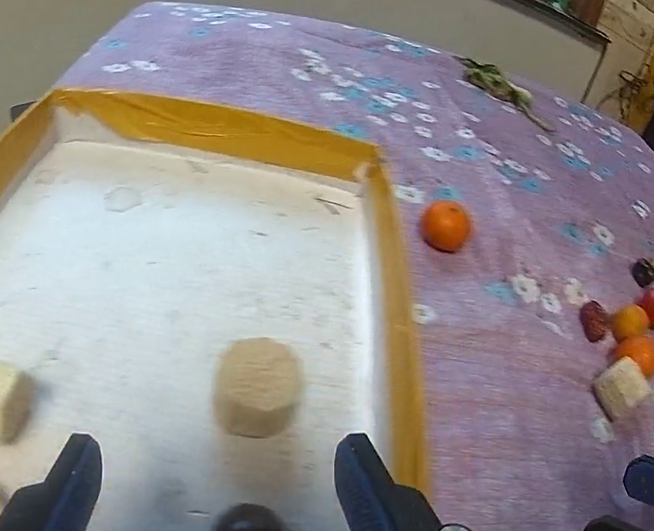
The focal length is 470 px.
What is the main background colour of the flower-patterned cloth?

Light purple

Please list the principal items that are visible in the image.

Tray, tan blocks, floral cloth, orange round objects, wilted greenery, gripper fingers

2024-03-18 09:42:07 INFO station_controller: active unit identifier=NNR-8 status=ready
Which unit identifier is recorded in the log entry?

The recorded unit identifier is NNR-8.

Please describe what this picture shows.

A shallow white tray with yellow-taped edges holds pale tan blocks beside a purple floral cloth on which small round orange objects and other items lie, with dark gripper fingers at the bottom of the view.

Out of the round cork block seen at (x=259, y=387) and pixel (x=378, y=419), which one is the farther away?

pixel (x=378, y=419)

If I'm looking through this camera, how far away is the yellow-edged tray seen at (x=101, y=117)? Answer in centimeters. No need to be exact. Leave out the unit.

28

